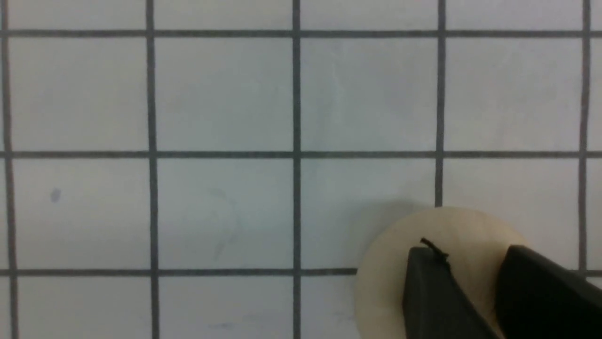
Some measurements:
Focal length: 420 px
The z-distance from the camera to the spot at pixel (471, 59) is 14 cm.
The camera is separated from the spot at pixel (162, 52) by 14 cm.
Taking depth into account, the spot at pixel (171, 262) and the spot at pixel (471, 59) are 12 cm apart.
